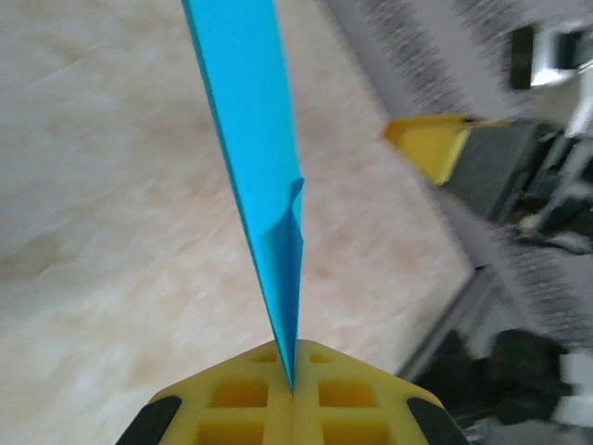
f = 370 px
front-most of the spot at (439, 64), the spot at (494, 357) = The spot at (494, 357)
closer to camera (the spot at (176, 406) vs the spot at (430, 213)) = The spot at (176, 406)
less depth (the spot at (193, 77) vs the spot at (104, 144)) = The spot at (104, 144)
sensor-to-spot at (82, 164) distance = 305 millimeters
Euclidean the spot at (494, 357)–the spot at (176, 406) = 434 millimeters
